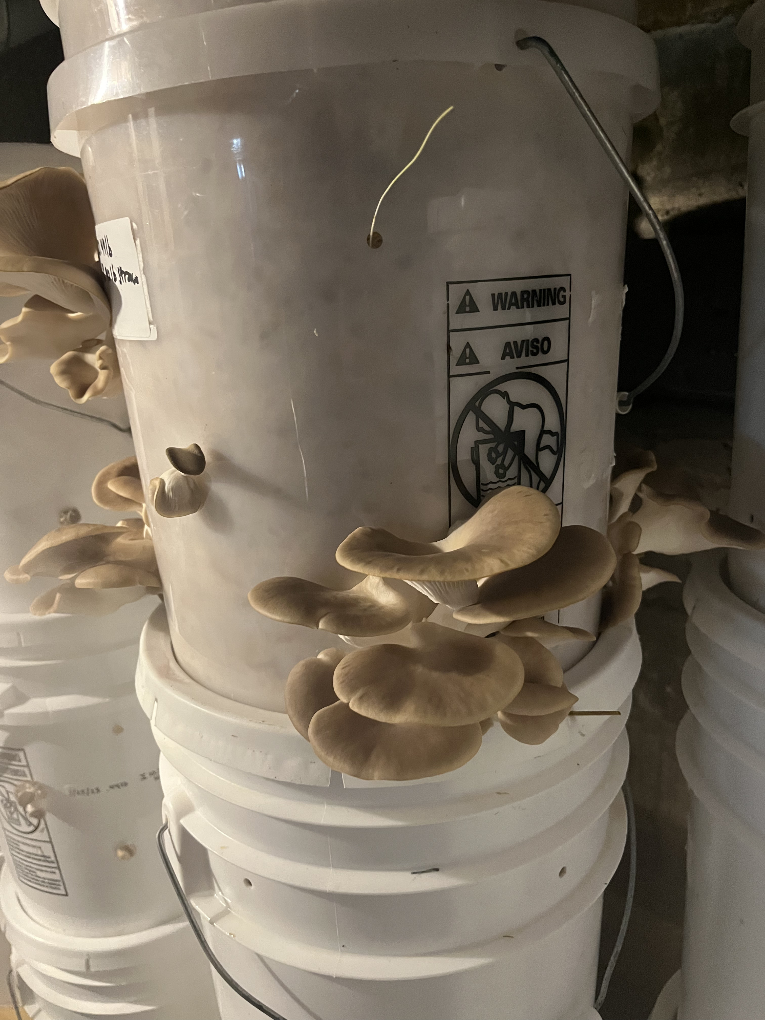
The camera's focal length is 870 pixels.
(1) What would a ruler say the white handwritten label located at [124, 280] is, lengthwise, in m?
Solution: About 0.07 m
(2) Roughly how long would you say the oyster mushroom located at [460, 549] is, in m?
Solution: About 0.11 m
(3) The printed label on bucket located at [506, 388] — how wide is it in reality, in m?
Solution: About 0.07 m
(4) I'm trying to tell which is farther from the camera, the white handwritten label located at [124, 280] or the oyster mushroom located at [460, 549].
Solution: The white handwritten label
